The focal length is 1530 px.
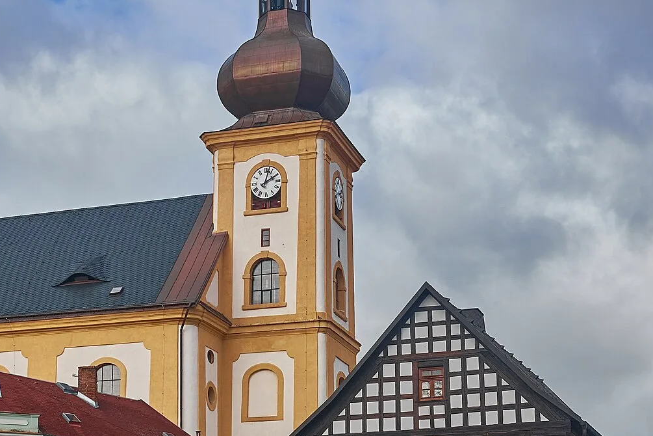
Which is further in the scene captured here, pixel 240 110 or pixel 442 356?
pixel 240 110

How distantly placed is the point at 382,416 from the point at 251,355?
12.9 meters

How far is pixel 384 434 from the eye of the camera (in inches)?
1586

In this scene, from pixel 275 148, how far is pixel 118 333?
8.70 metres

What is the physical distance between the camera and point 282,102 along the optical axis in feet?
185

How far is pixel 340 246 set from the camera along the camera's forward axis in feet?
183

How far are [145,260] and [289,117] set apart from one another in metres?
7.28

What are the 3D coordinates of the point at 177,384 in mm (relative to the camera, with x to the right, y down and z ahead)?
(-4919, 5519, 50513)

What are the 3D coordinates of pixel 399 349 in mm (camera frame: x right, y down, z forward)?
(1904, 3444, 40574)

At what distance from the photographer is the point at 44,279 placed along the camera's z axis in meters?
55.2

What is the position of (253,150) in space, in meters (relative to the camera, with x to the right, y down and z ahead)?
(-2.61, -2.41, 55.00)

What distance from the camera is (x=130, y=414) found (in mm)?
47226

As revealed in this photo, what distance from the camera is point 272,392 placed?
52.2 m

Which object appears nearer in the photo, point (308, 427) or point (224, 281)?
point (308, 427)

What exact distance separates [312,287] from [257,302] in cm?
213

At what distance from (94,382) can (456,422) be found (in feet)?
54.6

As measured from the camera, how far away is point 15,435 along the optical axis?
40535 millimetres

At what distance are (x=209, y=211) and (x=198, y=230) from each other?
129cm

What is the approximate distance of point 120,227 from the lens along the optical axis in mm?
57293

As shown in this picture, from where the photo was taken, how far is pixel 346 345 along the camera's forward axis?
5462 centimetres

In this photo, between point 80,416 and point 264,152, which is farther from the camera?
point 264,152
